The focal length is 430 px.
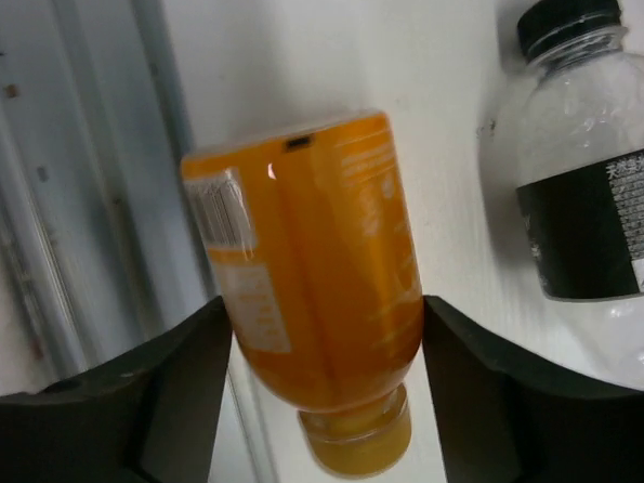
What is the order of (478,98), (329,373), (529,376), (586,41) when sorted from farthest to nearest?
(478,98) → (586,41) → (329,373) → (529,376)

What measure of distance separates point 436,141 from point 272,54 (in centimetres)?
7.1

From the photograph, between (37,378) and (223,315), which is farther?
(37,378)

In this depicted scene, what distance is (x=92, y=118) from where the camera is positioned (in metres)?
0.155

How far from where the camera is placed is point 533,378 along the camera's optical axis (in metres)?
0.076

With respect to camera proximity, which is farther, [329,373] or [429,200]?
[429,200]

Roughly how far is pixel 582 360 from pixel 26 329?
0.239 metres

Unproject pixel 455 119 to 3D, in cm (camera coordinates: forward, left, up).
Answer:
(16.8, -5.3, 4.8)

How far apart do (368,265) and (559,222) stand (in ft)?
0.232

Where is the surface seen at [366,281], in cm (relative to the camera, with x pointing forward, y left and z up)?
(10.9, -1.1, -1.0)

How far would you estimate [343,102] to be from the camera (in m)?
0.162

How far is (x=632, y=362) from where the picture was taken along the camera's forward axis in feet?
0.428

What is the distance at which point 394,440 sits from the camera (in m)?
0.132

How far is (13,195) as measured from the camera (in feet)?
0.517

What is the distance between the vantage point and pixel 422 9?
159 mm

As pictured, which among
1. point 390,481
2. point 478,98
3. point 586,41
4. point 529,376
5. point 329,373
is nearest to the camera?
point 529,376

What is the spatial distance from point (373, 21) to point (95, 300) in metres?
0.151

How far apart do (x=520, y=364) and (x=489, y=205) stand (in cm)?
10.3

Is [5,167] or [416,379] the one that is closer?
[5,167]

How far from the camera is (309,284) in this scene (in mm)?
106

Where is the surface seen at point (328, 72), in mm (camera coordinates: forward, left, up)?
(160, -2, 64)

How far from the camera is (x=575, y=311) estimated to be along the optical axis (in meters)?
0.137

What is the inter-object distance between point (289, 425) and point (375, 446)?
0.215 feet
